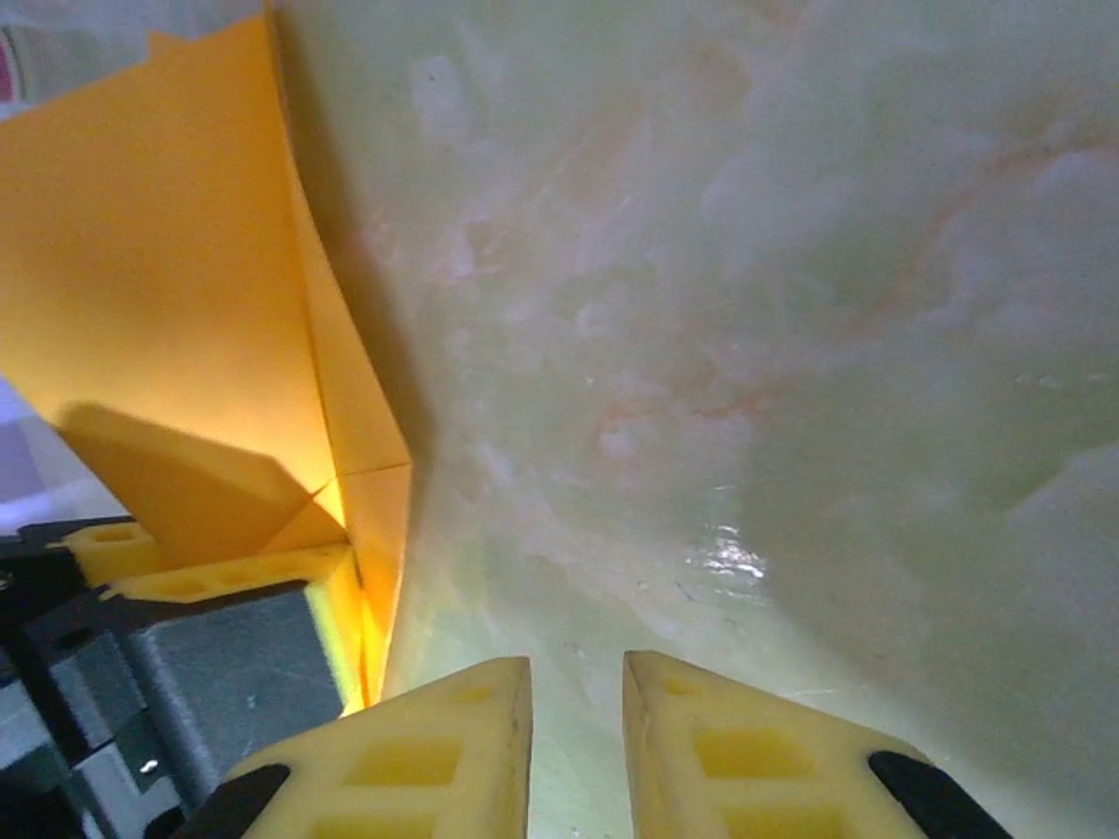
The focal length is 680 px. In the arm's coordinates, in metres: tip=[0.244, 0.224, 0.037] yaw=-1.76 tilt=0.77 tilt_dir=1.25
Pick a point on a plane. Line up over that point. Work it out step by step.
Plane: at (159, 299)
Spot straight below the gripper: (687, 603)
Error right in the image: about -0.121 m
Error up in the image: about 0.043 m
Image right, in the arm's axes = (cos(yaw), sin(yaw)) = (cos(-1.76), sin(-1.76)) = (-0.188, -0.982)
Image up, in the arm's axes = (-sin(yaw), cos(yaw)) = (0.982, -0.188)
Move = error right * image right + error up * image up = -0.121 * (-0.188, -0.982) + 0.043 * (0.982, -0.188) = (0.065, 0.111) m
Goal = tip + move = (0.244, 0.224) + (0.065, 0.111) = (0.309, 0.335) m
Length of the move = sqrt(0.065^2 + 0.111^2) = 0.129 m
Lined up before moving (within 0.02 m)? 0.129 >= 0.02, so no
